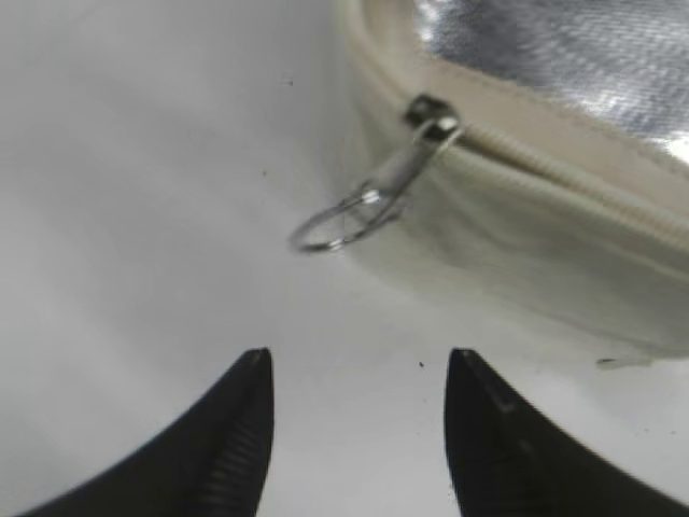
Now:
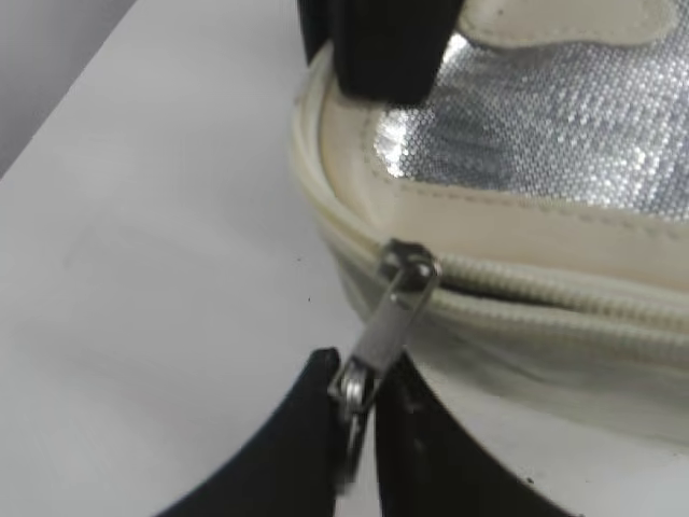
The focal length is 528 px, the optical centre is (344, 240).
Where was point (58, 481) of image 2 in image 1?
out of view
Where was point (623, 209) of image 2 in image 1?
[607, 122]
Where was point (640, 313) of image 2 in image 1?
[607, 198]
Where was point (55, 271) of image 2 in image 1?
out of view
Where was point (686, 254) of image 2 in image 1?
[647, 165]
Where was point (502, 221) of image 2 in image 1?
[512, 106]
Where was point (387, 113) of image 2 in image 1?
out of view
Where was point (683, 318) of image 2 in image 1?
[638, 206]
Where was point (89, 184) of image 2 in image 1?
out of view
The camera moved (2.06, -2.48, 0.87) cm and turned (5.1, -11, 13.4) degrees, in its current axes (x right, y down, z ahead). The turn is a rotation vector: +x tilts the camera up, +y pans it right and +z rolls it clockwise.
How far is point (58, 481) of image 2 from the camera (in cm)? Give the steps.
In image 1: out of view, so can't triangulate
Depth by eye ≈ 24.6 cm
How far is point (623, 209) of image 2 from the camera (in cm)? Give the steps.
In image 1: (607, 122)
Lens distortion: small
With the camera's turn undone = (607, 122) rotated by (-5.1, 11, -13.4) degrees = (705, 84)
Disparity in y = 84 - 209 = -125 px
Pixels from centre = 84 - 240 = -156 px
Depth = (focal length × move down - pixels from centre × move ahead) / disparity = (528 × (-2.48) - (-156) × 0.87) / (-125) = (-1309.44 - (-135.72)) / (-125) = -1173.72 / (-125) = 9.4 cm
